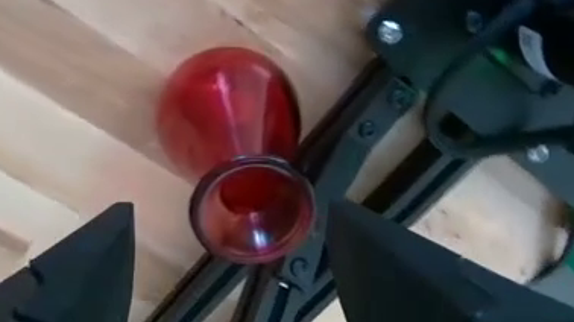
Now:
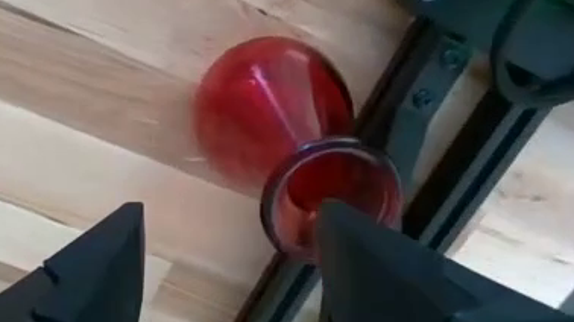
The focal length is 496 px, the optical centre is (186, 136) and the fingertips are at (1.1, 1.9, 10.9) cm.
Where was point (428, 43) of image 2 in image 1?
[382, 80]
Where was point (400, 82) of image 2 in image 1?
[350, 110]
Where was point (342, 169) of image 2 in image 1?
[270, 183]
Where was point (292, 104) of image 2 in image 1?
[244, 114]
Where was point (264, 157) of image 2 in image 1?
[207, 158]
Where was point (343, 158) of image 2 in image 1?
[271, 174]
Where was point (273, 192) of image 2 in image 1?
[203, 193]
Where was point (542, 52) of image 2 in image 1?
[478, 109]
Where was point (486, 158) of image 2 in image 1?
[416, 193]
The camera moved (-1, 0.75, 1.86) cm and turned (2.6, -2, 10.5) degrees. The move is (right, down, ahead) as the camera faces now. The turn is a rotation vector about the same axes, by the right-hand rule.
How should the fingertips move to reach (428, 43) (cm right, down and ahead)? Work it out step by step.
Same point in image 1: (382, 80)
Lens distortion: small
Corrected for the turn = (382, 80) rotated by (-2.6, 2, -10.5) degrees = (389, 65)
Disparity in x = 389 - 428 = -39 px
Pixels from centre = 389 - 186 = 203 px
Depth = (focal length * move right - pixels from centre * move ahead) / disparity = (496 * (-1) - 203 * 1.86) / (-39) = (-496 - 377.58) / (-39) = -873.58 / (-39) = 22.4 cm
Right of the camera = (x - centre x) * depth / focal length = (428 - 186) * 22.4 / 496 = 10.9 cm
Down from the camera = (y - centre y) * depth / focal length = (43 - 136) * 22.4 / 496 = -4.2 cm
Offset = (right, down, depth) - fingertips = (10.9, -4.2, 22.4) - (1.1, 1.9, 10.9) = (9.8, -6.1, 11.5) cm
If I closed now, would that point be between the fingertips? no
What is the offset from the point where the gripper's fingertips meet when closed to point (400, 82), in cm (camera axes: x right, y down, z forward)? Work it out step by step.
Same point in image 1: (350, 110)
Lens distortion: small
Corrected for the turn = (350, 110) rotated by (-2.6, 2, -10.5) degrees = (363, 101)
Disparity in x = 363 - 400 = -37 px
Pixels from centre = 363 - 186 = 177 px
Depth = (focal length * move right - pixels from centre * move ahead) / disparity = (496 * (-1) - 177 * 1.86) / (-37) = (-496 - 329.22) / (-37) = -825.22 / (-37) = 22.3 cm
Right of the camera = (x - centre x) * depth / focal length = (400 - 186) * 22.3 / 496 = 9.6 cm
Down from the camera = (y - centre y) * depth / focal length = (82 - 136) * 22.3 / 496 = -2.4 cm
Offset = (right, down, depth) - fingertips = (9.6, -2.4, 22.3) - (1.1, 1.9, 10.9) = (8.5, -4.3, 11.4) cm
If I closed now, would that point be between the fingertips? no
